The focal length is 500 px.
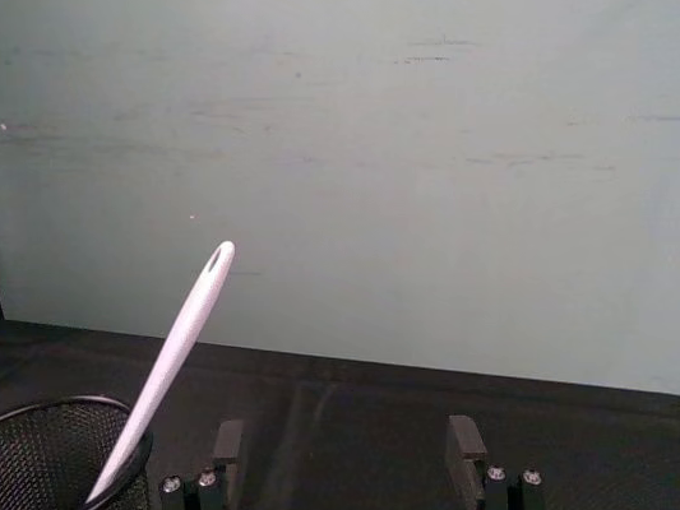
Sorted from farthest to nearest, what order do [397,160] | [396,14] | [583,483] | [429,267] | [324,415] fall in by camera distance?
[429,267] > [397,160] > [396,14] > [324,415] > [583,483]

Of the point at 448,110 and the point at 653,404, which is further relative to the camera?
the point at 448,110

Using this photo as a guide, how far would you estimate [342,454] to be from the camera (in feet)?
1.16

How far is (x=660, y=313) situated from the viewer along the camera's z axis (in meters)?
0.70

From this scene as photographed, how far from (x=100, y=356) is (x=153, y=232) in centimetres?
36.9

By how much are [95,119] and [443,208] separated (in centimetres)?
54.0

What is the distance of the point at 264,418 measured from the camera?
15.35 inches

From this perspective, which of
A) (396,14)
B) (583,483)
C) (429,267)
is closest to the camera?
(583,483)

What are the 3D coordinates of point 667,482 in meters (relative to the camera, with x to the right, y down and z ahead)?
(0.216, 0.151, 0.344)

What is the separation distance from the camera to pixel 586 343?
2.427 feet

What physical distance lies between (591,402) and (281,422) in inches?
9.70

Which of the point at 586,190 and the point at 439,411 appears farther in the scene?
the point at 586,190

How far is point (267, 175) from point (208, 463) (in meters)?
0.46

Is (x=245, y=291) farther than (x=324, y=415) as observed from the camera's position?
Yes

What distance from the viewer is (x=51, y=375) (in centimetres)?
43.3

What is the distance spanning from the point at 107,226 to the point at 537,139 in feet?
2.17

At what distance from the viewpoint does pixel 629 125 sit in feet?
2.07

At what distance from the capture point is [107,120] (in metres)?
0.74

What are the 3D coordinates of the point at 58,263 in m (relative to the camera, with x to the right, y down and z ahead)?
(-0.493, 0.015, 0.849)

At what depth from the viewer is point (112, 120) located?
2.435ft

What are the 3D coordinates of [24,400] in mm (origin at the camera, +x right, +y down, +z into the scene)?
(-261, 122, 401)

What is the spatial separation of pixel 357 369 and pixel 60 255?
64.4 centimetres

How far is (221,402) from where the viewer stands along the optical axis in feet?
1.34
